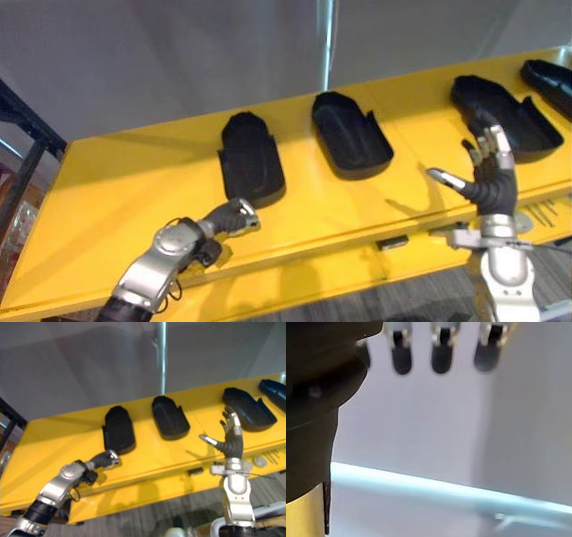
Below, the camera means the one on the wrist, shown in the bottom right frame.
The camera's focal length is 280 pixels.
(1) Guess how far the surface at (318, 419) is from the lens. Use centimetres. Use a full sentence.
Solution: The distance between the lens and the surface at (318, 419) is 6 cm.
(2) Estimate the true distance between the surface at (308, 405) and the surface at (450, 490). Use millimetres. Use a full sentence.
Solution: Going straight from the surface at (308, 405) to the surface at (450, 490) covers 793 mm.
